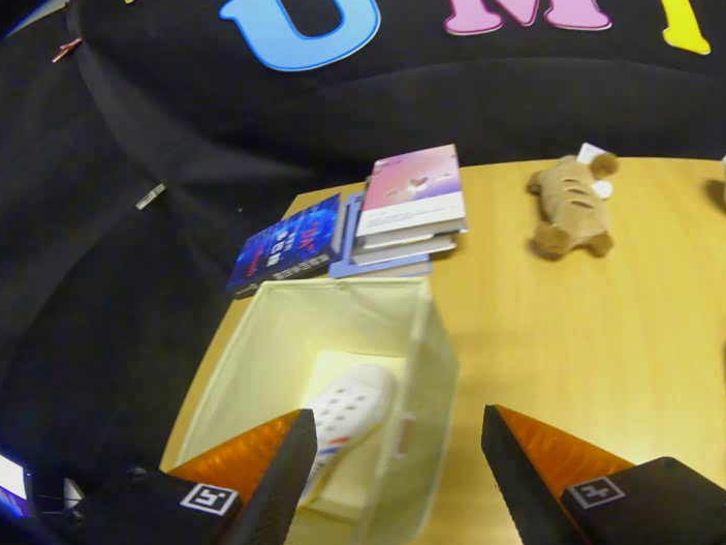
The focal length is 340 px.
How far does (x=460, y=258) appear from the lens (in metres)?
0.52

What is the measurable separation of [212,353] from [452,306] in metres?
0.47

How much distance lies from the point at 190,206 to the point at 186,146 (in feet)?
0.73

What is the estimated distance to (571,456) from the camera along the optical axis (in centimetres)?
8.2

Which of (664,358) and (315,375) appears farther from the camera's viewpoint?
(315,375)

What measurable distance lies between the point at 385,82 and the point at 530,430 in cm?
72.9

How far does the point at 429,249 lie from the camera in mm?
496

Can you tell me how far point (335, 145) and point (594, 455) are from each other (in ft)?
2.72

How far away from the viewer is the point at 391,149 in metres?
0.74

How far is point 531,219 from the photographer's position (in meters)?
0.52

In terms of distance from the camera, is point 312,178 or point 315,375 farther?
point 312,178

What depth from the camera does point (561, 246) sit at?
411mm

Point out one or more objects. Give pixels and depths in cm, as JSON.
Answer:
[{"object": "table", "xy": [588, 333], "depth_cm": 33.8}, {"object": "open storage box", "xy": [424, 385], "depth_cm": 25.4}]

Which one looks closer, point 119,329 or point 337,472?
point 337,472

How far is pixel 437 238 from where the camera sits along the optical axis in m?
0.48

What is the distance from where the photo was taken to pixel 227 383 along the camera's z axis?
0.30 metres

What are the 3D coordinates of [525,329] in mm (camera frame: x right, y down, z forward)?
(202, 81, 384)

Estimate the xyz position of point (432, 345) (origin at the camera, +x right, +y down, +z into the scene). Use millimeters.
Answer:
(56, 69, 269)
